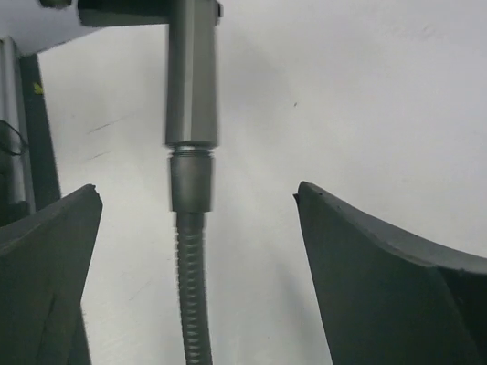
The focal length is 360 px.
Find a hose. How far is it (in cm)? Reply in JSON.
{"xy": [188, 223], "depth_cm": 16.5}
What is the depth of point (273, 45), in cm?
45.4
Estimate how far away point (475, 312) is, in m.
0.05
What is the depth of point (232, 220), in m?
0.32
